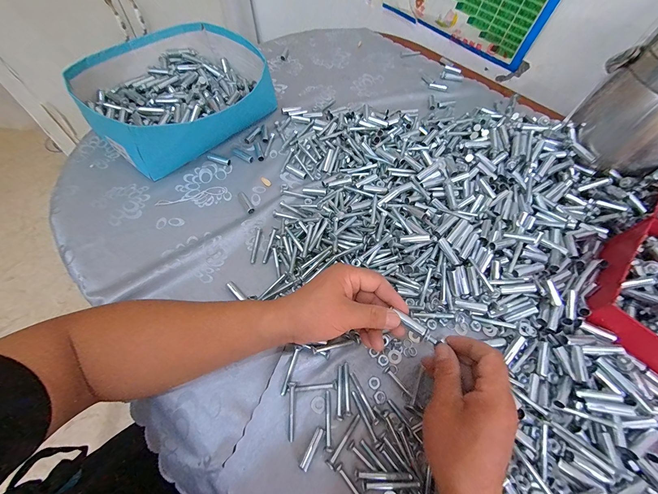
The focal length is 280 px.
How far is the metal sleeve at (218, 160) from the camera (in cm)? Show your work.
Endpoints: (206, 156), (230, 163)
Physical size ≈ 4.4 cm
Apparent size = sqrt((230 - 206)^2 + (163 - 156)^2) = 25 px
Depth = focal length * physical size / apparent size = 280 * 4.4 / 25 = 49.3 cm
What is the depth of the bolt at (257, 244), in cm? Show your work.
Endpoints: (260, 228), (251, 264)
Physical size ≈ 5.4 cm
Apparent size = sqrt((260 - 251)^2 + (264 - 228)^2) = 37 px
Depth = focal length * physical size / apparent size = 280 * 5.4 / 37 = 40.9 cm
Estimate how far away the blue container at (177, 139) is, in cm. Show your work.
Endpoints: (96, 134), (251, 42)
Physical size ≈ 32.6 cm
Apparent size = sqrt((251 - 96)^2 + (134 - 42)^2) = 180 px
Depth = focal length * physical size / apparent size = 280 * 32.6 / 180 = 50.7 cm
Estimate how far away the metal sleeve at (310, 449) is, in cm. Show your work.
Endpoints: (322, 427), (301, 470)
Physical size ≈ 4.9 cm
Apparent size = sqrt((322 - 301)^2 + (470 - 427)^2) = 48 px
Depth = focal length * physical size / apparent size = 280 * 4.9 / 48 = 28.6 cm
